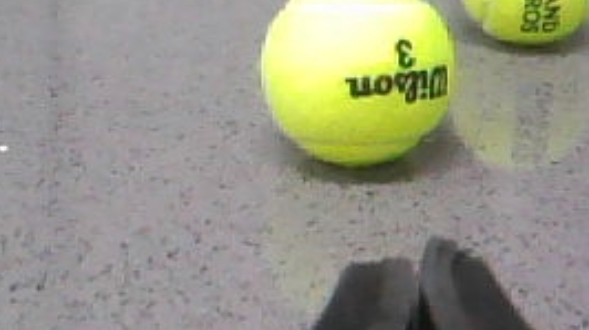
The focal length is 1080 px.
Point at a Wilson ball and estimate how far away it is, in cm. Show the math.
Location: (359, 52)
Edges: (288, 137), (424, 1)
Span in the image = √((424 − 288)² + (137 − 1)²) = 192 px
Actual span ≈ 6.5 cm
Depth = focal length × actual span ÷ span in the image = 1080 × 6.5 ÷ 192 = 36.6 cm
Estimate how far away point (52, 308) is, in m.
0.30
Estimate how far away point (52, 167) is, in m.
0.38
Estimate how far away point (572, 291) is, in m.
0.31
